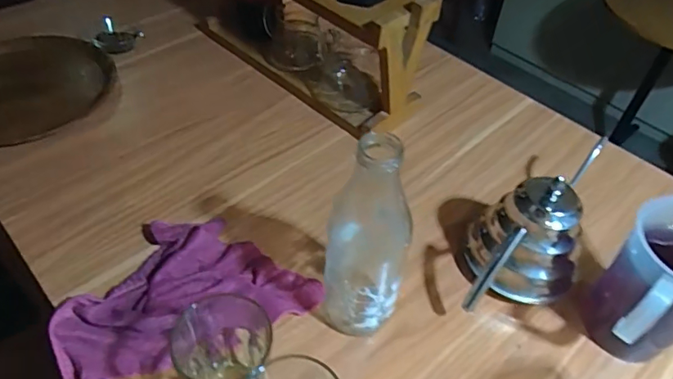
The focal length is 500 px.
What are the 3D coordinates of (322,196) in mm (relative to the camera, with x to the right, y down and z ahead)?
(-20, 11, 736)

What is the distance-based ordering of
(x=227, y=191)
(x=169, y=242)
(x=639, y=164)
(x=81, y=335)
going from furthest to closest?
(x=639, y=164)
(x=227, y=191)
(x=169, y=242)
(x=81, y=335)

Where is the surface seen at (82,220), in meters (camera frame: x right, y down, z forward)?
(-0.341, 0.042, 0.676)

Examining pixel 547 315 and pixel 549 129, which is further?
pixel 549 129

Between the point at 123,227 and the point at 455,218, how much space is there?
0.459 meters

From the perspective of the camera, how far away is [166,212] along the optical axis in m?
0.701

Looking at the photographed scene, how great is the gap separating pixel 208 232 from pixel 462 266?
336mm

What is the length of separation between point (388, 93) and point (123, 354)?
50.4 centimetres

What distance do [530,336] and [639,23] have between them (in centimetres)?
165.4

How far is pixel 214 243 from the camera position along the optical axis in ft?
2.152

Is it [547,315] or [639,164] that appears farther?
[639,164]

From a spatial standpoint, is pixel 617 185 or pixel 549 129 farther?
pixel 549 129

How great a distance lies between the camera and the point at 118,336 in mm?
559

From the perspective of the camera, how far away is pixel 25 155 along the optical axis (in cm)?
75.4

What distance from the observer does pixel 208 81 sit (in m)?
0.929

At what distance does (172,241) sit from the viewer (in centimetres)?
64.3

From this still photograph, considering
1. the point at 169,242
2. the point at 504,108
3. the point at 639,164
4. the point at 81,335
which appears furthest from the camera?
the point at 504,108

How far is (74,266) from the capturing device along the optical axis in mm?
626

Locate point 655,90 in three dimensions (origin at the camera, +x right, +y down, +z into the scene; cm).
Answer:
(138.1, -42.8, 217.6)

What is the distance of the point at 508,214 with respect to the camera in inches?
23.70

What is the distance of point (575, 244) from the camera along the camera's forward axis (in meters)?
0.580

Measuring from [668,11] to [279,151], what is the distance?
160.5 cm

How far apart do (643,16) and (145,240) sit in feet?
6.065
